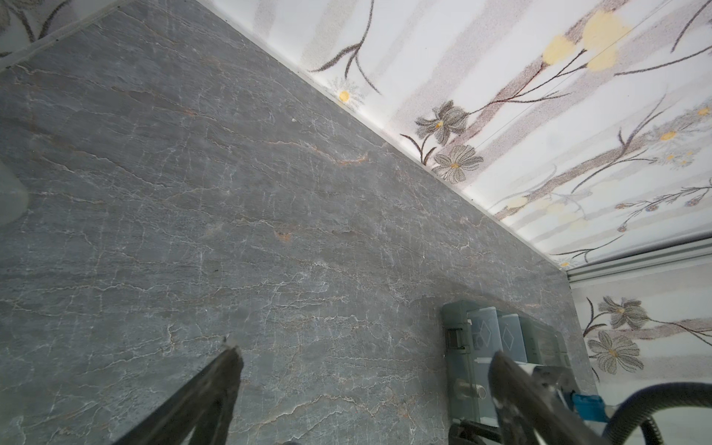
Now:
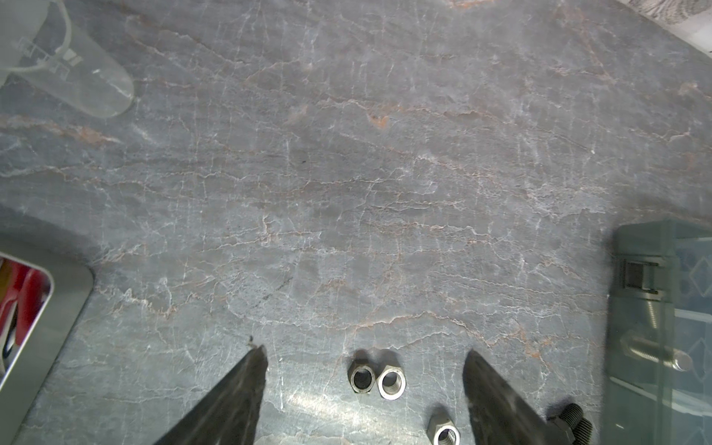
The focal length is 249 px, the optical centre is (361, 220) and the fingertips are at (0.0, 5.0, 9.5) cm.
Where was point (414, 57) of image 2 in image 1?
[310, 192]
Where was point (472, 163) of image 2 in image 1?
[352, 267]
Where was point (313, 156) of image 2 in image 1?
[225, 265]
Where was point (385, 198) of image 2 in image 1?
[288, 298]
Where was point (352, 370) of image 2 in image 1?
out of view
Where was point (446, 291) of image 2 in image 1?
[338, 373]
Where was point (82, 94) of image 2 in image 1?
out of view
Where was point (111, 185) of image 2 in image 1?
out of view
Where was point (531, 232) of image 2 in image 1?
[394, 315]
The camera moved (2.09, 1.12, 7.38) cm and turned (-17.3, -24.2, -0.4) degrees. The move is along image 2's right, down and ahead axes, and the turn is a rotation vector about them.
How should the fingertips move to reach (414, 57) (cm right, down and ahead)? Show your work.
In image 1: (310, 192)
Lens distortion: small, but non-square pixels can throw off triangulation
Estimated depth: about 24.6 cm
Right of the camera: about 5.2 cm
Down from the camera: about -15.1 cm
From the fingertips = (right, down, depth) - fingertips = (5.2, -15.1, 24.6) - (0.0, 5.0, 9.5) = (5.2, -20.1, 15.1) cm
If I closed now, would that point be between the fingertips? no
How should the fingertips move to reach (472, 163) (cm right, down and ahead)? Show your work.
In image 1: (352, 267)
Lens distortion: small, but non-square pixels can throw off triangulation
Estimated depth: about 24.4 cm
Right of the camera: about 10.9 cm
Down from the camera: about -5.2 cm
From the fingertips = (right, down, depth) - fingertips = (10.9, -5.2, 24.4) - (0.0, 5.0, 9.5) = (10.9, -10.2, 14.9) cm
If I closed now, would that point be between the fingertips? no
